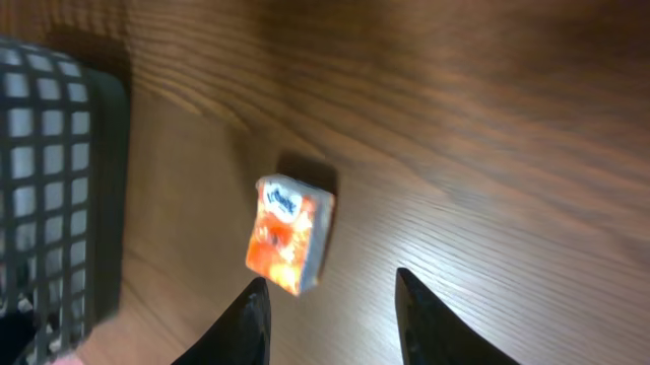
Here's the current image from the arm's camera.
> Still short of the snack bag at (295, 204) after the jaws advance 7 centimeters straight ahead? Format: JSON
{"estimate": true}
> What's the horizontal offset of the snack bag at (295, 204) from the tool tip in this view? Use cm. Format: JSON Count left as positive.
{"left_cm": 1.9}
